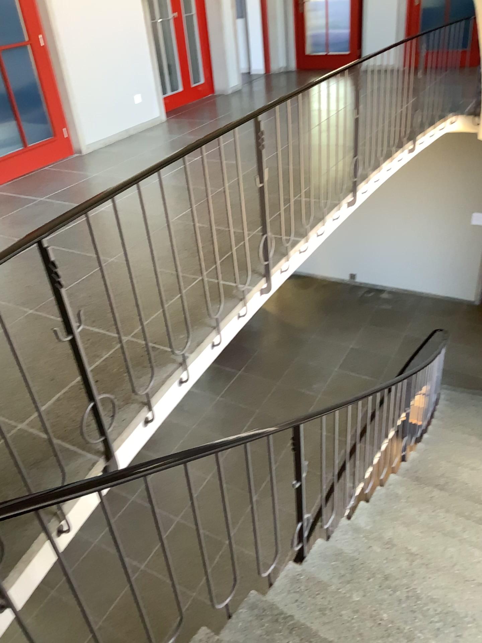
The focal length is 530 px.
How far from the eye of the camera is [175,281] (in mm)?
2588

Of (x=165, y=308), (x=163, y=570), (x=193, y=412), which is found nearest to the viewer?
(x=163, y=570)

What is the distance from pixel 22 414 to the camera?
86.6 inches

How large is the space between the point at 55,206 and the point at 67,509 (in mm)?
3095

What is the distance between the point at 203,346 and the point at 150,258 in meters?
0.51

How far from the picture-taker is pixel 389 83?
13.3 ft

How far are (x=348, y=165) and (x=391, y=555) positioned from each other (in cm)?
260

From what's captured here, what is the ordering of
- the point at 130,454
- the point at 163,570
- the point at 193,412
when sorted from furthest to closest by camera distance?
the point at 193,412 > the point at 130,454 > the point at 163,570

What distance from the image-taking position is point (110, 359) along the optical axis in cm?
253

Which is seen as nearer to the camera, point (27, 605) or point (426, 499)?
point (27, 605)

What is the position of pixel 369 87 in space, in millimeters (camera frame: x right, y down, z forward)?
(943, -1654, 3906)

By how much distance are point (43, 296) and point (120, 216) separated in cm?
112

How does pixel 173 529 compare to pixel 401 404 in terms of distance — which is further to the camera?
pixel 401 404

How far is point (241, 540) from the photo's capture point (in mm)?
2078

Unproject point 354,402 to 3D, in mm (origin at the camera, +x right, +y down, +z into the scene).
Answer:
(597, 457, 2799)

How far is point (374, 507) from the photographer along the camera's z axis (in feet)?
10.9

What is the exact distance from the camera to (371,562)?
2689 mm

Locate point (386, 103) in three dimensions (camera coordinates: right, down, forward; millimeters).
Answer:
(1127, -1624, 4109)

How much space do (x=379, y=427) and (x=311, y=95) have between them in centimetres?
211

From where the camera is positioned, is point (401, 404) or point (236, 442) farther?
point (401, 404)

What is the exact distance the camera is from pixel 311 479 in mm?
2535

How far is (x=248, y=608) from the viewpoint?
214 centimetres

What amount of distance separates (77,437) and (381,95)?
3327 mm
